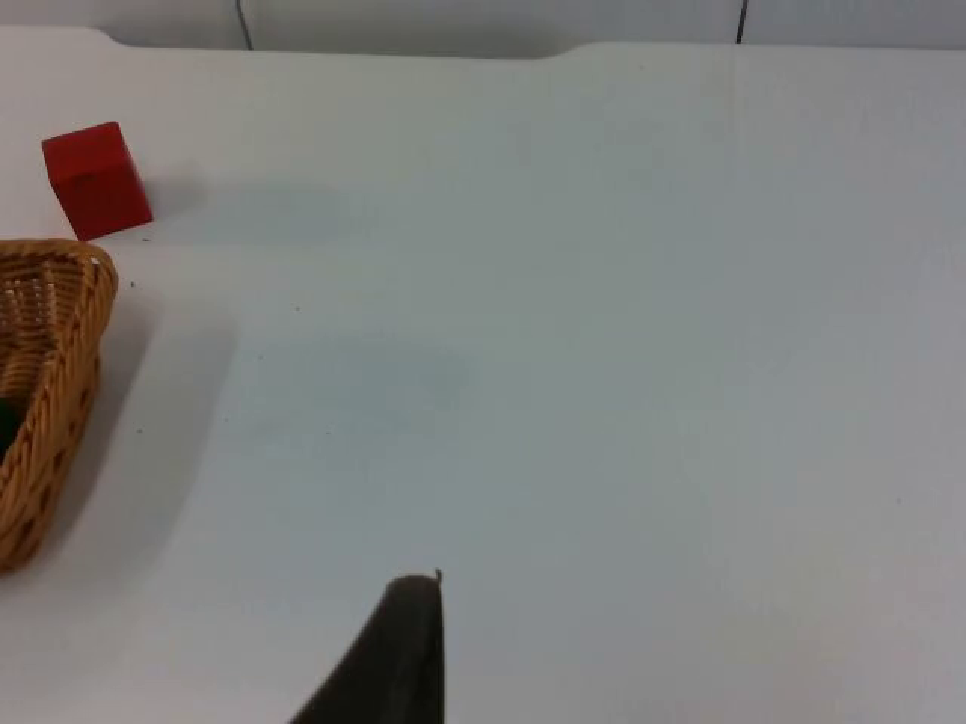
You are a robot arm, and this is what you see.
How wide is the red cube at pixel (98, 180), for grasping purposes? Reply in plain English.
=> It measures about 4.9 centimeters.
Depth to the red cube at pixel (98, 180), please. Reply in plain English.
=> Roughly 57.5 centimeters.
